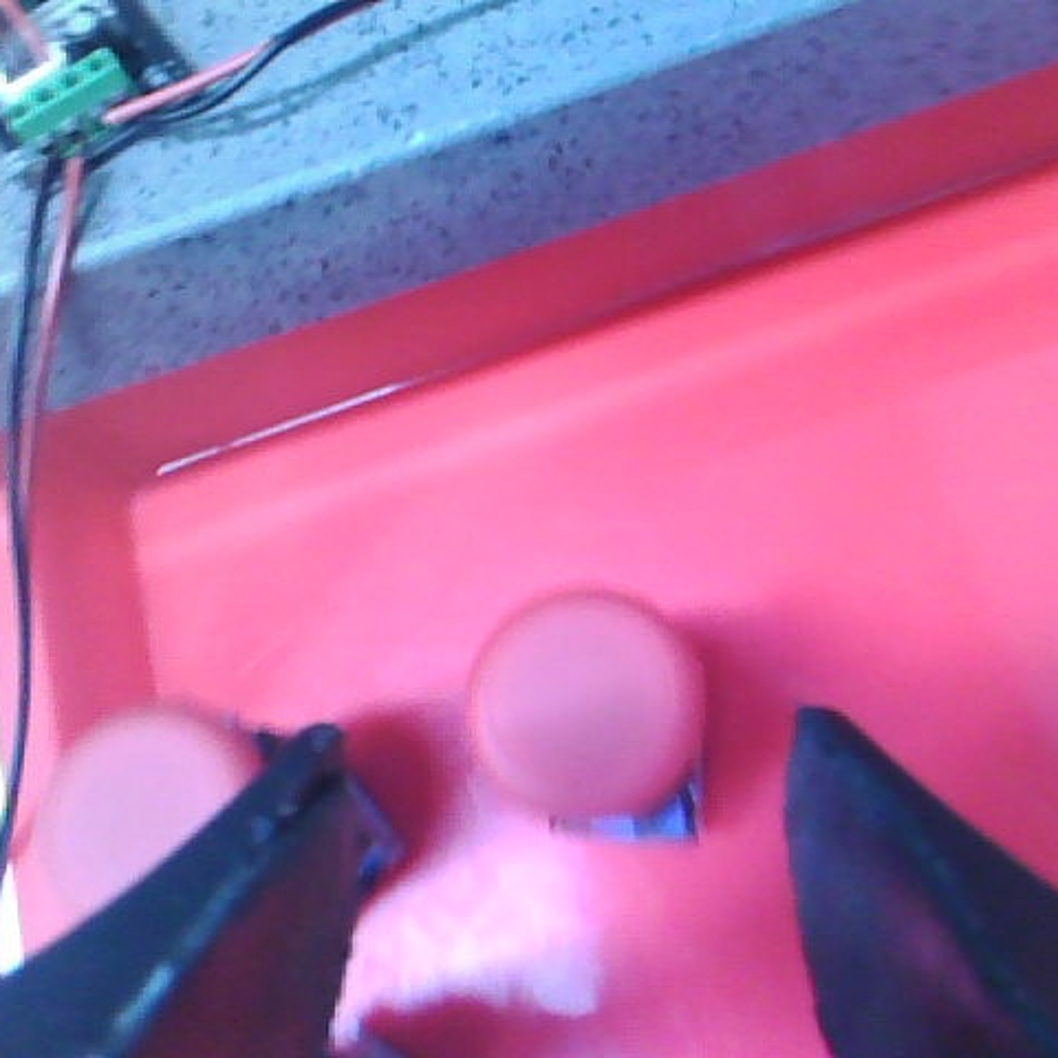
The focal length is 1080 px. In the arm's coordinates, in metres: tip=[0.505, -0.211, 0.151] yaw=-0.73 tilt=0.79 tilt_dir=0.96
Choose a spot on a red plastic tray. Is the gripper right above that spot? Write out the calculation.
Red plastic tray: at (933, 463)
Where the gripper would land: (661, 897)
Offset right in the picture: about 0.067 m
Offset up in the picture: about 0.093 m
Picture right, in the arm's axes = (cos(yaw), sin(yaw)) = (cos(-0.73), sin(-0.73)) = (0.745, -0.667)
Picture up, in the arm's axes = (-sin(yaw), cos(yaw)) = (0.667, 0.745)
Move = offset right * picture right + offset up * picture up = 0.067 * (0.745, -0.667) + 0.093 * (0.667, 0.745) = (0.112, 0.025) m
New position = tip + move = (0.505, -0.211) + (0.112, 0.025) = (0.617, -0.186) m
Distance to move = sqrt(0.112^2 + 0.025^2) = 0.115 m
Lined up (within 0.02 m)? 0.115 >= 0.02, so no
